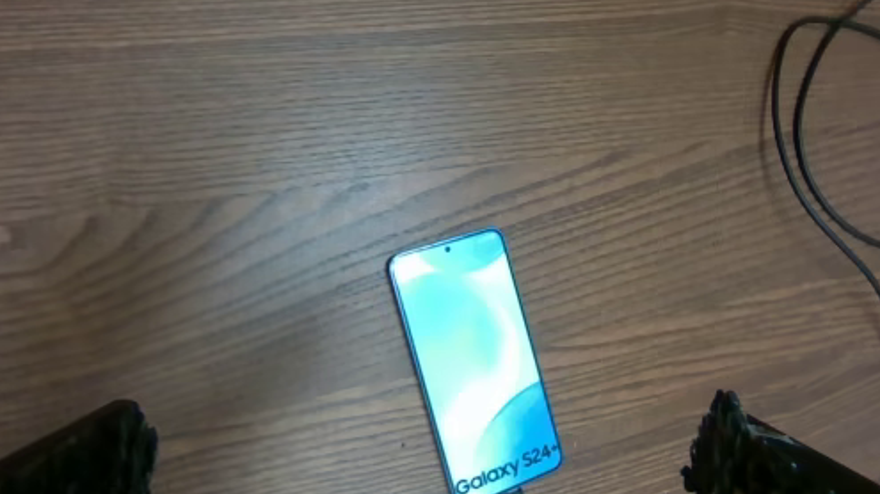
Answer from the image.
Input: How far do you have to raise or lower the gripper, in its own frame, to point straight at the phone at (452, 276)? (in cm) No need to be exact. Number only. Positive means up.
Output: -11
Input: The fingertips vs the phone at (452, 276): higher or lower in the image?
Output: lower
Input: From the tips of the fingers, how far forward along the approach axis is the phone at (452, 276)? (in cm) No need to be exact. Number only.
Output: 23
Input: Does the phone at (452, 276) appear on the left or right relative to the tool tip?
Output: right
